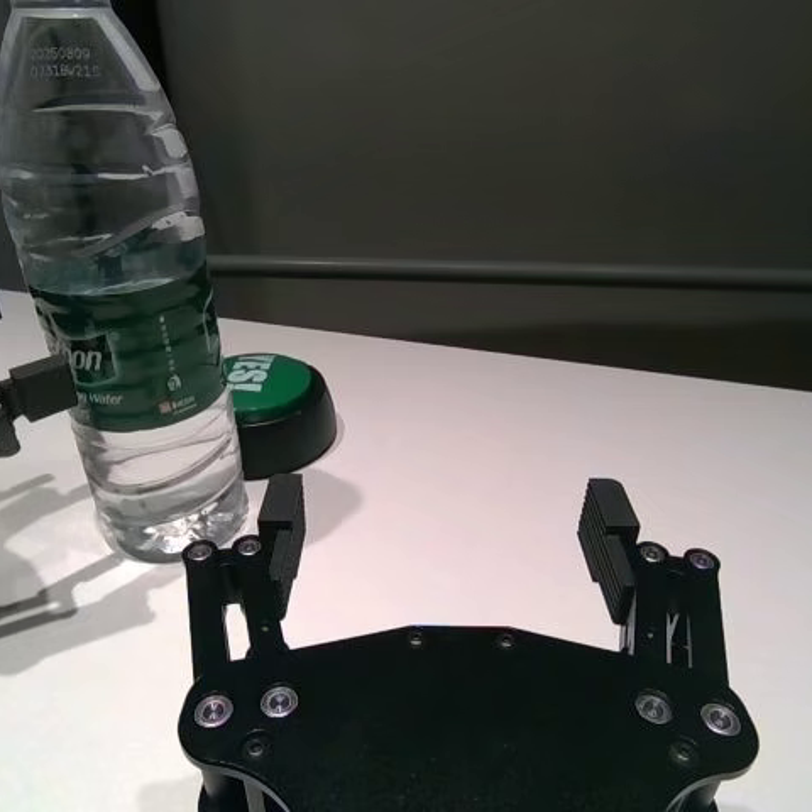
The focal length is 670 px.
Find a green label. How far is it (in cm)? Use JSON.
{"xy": [142, 351], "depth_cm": 22.7}
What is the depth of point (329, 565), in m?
0.273
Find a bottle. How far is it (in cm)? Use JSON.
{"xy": [100, 202], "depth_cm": 20.2}
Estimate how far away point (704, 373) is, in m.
0.891
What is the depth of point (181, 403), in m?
0.243
